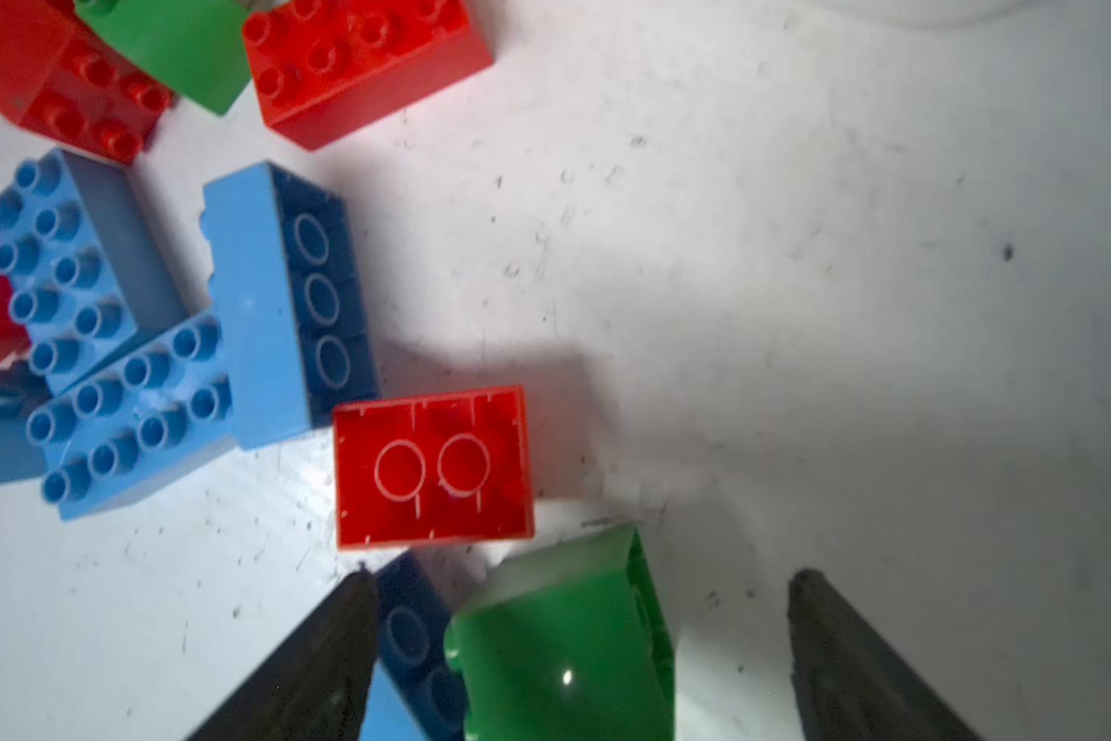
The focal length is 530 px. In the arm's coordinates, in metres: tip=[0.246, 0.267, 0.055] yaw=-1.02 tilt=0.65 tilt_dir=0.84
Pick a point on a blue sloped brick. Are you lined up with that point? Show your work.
Blue sloped brick: pixel (283, 286)
Spot straight below the gripper: (589, 575)
Gap right in the image ≈ -0.074 m
Gap up in the image ≈ 0.056 m
Image right, in the arm's axes = (cos(yaw), sin(yaw)) = (cos(-1.02), sin(-1.02)) = (0.523, -0.852)
Image up, in the arm's axes = (-sin(yaw), cos(yaw)) = (0.852, 0.523)
Move = gap right * image right + gap up * image up = -0.074 * (0.523, -0.852) + 0.056 * (0.852, 0.523) = (0.009, 0.092) m
Goal = tip + move = (0.246, 0.267) + (0.009, 0.092) = (0.255, 0.359) m
Length of the move = sqrt(0.009^2 + 0.092^2) = 0.092 m
Lined up (within 0.02 m)? 0.092 >= 0.02, so no
